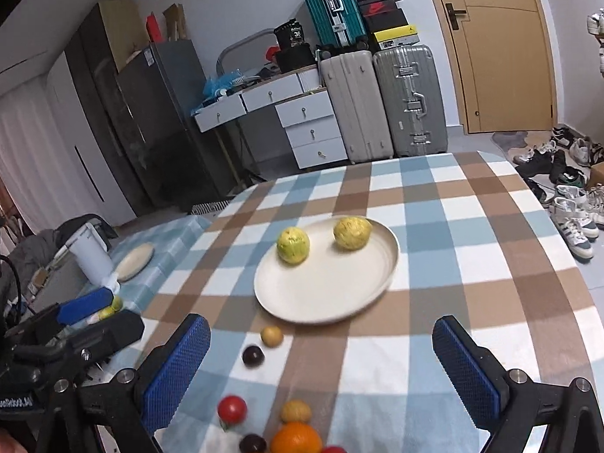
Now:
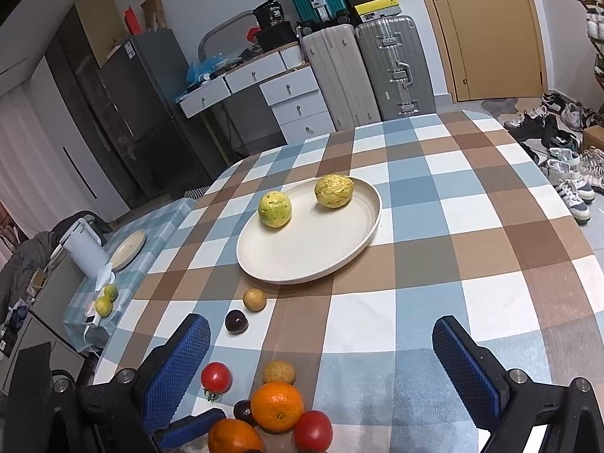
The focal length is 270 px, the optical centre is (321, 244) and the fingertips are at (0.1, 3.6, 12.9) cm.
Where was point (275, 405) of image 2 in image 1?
[299, 446]
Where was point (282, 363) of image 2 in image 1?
[299, 404]
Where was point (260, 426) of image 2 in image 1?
out of view
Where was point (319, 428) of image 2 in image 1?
out of view
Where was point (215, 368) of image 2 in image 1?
[232, 401]
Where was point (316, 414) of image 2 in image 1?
[335, 449]
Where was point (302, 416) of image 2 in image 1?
[321, 452]
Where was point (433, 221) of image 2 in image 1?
[447, 269]
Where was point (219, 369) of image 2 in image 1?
[236, 402]
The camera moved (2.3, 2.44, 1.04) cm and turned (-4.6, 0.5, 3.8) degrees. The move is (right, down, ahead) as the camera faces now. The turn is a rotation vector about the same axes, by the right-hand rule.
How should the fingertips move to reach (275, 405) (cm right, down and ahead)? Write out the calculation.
Same point in image 1: (299, 446)
Lens distortion: too large to triangulate
Estimated depth ≈ 18.3 cm
Right of the camera ≈ -3.6 cm
Down from the camera ≈ 12.7 cm
From the fingertips = (right, down, depth) - fingertips = (-3.6, 12.7, 18.3) - (0.1, 3.6, 12.9) = (-3.7, 9.1, 5.4) cm
Is that point where the fingertips would close? no
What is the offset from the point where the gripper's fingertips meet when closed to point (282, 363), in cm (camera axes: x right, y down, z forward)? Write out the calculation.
Same point in image 1: (299, 404)
Lens distortion: too large to triangulate
Estimated depth ≈ 22.4 cm
Right of the camera ≈ -3.5 cm
Down from the camera ≈ 10.7 cm
From the fingertips = (right, down, depth) - fingertips = (-3.5, 10.7, 22.4) - (0.1, 3.6, 12.9) = (-3.6, 7.1, 9.5) cm
Is that point where the fingertips would close? no
